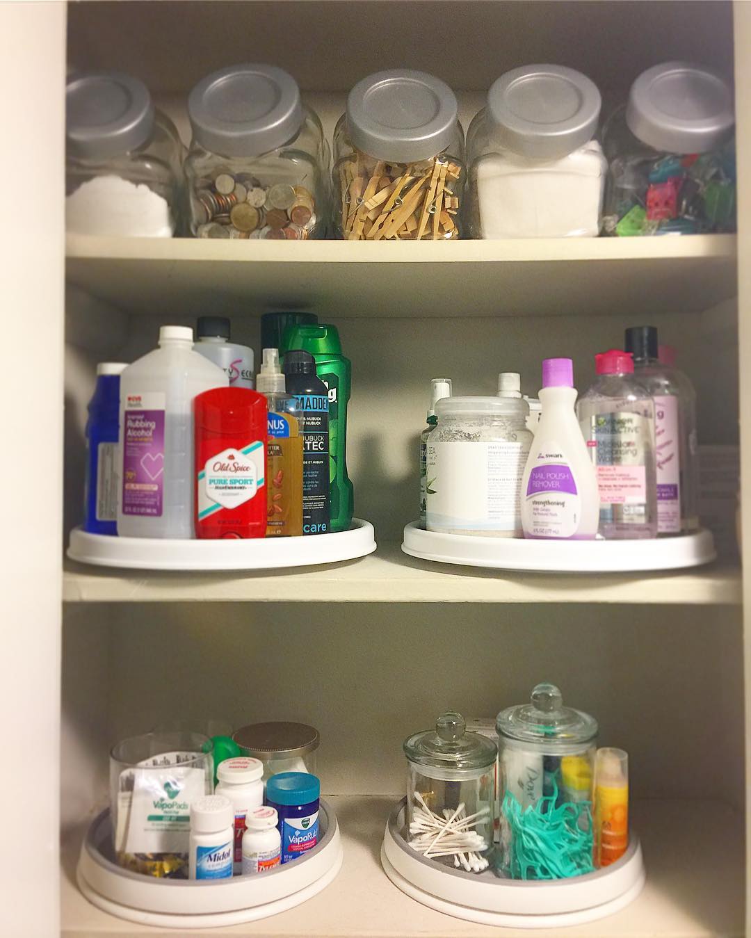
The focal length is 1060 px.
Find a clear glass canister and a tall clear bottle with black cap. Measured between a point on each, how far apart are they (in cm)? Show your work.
Clear glass canister: at (546, 787), depth ≈ 103.2 cm
Tall clear bottle with black cap: at (669, 432), depth ≈ 102.2 cm
Gap across the image ≈ 36.4 cm
Depth gap = 103.2 - 102.2 = 1.0 cm
Total distance = sqrt(gap across the image^2 + depth gap^2) = sqrt(36.4^2 + 1.0^2) = 36.4 cm
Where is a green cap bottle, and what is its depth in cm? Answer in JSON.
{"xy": [336, 407], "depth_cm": 109.1}
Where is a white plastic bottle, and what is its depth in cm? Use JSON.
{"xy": [160, 436], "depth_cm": 96.6}
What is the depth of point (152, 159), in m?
0.986
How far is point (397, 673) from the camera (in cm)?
121.0
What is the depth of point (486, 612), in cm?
121.0
